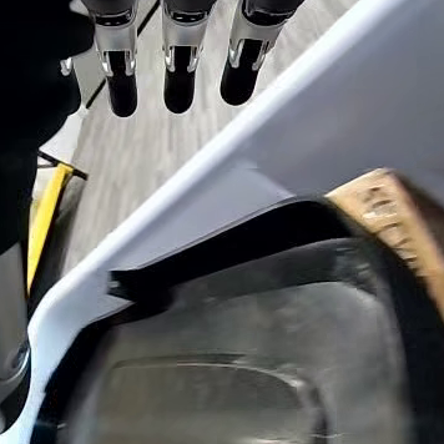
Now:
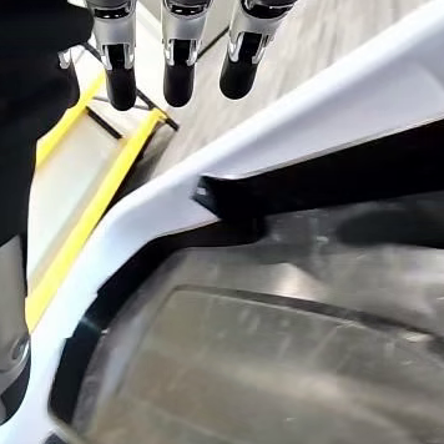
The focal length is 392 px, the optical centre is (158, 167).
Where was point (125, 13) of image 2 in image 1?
on the gripper
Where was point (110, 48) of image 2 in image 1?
on the gripper
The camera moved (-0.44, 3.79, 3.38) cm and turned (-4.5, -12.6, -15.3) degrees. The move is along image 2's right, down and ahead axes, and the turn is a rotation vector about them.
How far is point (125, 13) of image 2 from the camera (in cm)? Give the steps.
In image 1: it moves with the camera, so can't triangulate
Depth: about 14.2 cm
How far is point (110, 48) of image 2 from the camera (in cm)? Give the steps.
In image 1: it moves with the camera, so can't triangulate
Depth: about 15.9 cm
